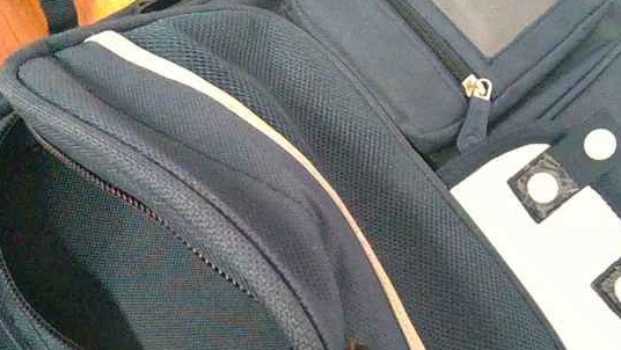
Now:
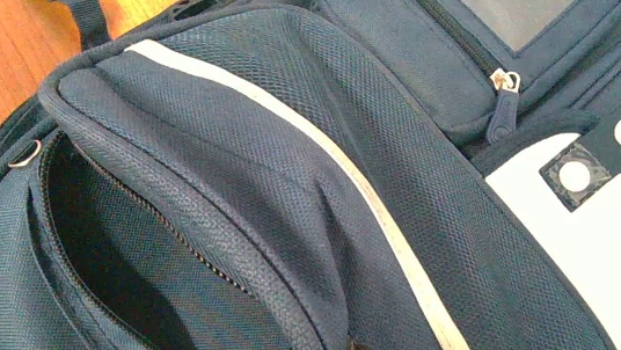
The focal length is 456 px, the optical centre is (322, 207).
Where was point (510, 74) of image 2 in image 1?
[482, 81]
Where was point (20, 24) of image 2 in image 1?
out of view
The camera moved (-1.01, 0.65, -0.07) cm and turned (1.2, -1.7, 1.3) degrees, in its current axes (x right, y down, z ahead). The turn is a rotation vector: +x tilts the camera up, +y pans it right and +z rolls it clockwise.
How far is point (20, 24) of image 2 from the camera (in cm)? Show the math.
In image 1: out of view, so can't triangulate
Estimated depth ≈ 29.6 cm
